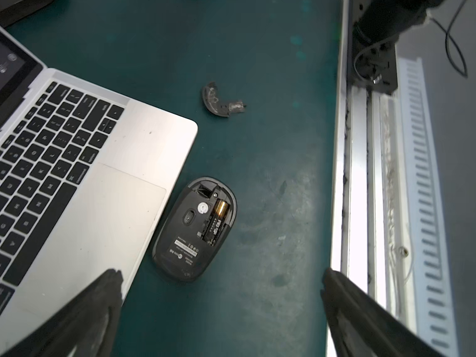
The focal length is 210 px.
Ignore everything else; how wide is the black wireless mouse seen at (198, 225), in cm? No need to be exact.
6 centimeters

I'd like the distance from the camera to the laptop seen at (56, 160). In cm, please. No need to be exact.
23 centimeters

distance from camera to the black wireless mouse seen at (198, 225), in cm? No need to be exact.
20 centimeters

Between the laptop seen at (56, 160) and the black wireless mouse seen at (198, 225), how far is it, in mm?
174 millimeters

